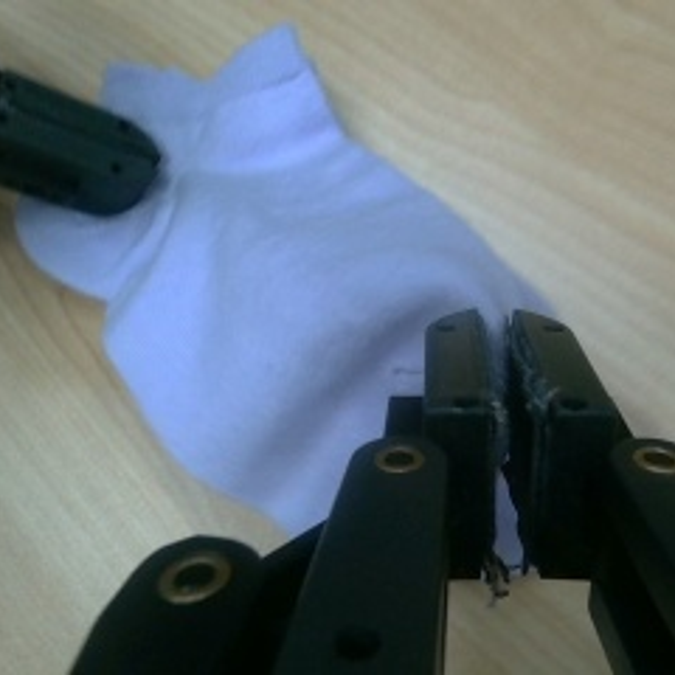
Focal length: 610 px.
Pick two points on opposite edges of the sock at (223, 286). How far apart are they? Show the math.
Actual span ≈ 8.9 cm
Opposite edges: (125, 378), (368, 153)
Apparent span = sqrt((368 - 125)^2 + (378 - 153)^2) = 331 px
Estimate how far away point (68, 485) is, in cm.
15.5
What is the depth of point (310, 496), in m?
0.13
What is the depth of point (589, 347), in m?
0.16
